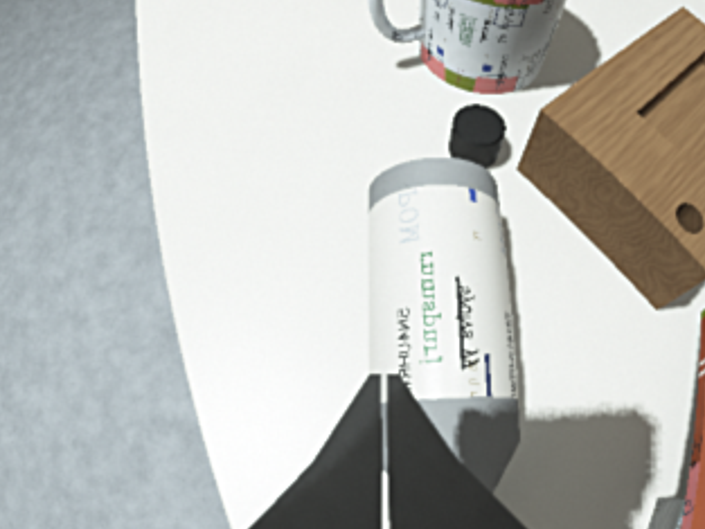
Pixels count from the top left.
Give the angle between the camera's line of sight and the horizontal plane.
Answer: About 68°
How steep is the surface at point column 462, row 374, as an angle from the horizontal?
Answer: About 8°
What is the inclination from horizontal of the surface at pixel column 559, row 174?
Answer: About 90°
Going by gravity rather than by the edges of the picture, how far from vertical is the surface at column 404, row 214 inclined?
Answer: About 60°
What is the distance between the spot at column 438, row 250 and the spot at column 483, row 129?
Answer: About 10.5 centimeters
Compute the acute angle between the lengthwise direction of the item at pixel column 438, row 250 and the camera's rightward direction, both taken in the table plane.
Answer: About 90°
